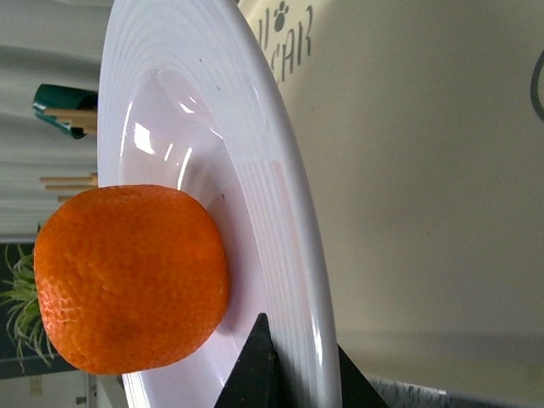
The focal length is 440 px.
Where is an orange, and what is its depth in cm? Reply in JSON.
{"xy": [132, 270], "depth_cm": 13.5}
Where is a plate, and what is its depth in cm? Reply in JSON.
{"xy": [192, 120], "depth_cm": 16.5}
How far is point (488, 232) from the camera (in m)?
0.127
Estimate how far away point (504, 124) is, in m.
0.124
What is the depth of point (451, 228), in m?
0.140
